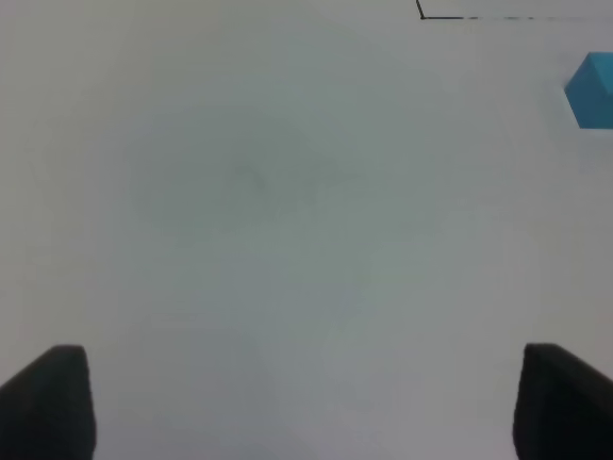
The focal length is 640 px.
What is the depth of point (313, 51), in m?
0.493
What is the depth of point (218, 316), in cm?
35.5
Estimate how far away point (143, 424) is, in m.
0.115
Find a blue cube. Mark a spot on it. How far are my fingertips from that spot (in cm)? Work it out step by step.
Where the fingertips would meet: pixel (311, 365), depth ≈ 12.4 cm
Blue cube: pixel (597, 92), depth ≈ 44.8 cm
Forward = object depth - fingertip depth = 44.8 - 12.4 = 32.4 cm
Right of the fingertips ≈ 20.5 cm
Down from the fingertips ≈ -11.0 cm
Total distance = √(forward² + right² + down²) = √(32.4² + 20.5² + (-11.0)²) = 39.9 cm
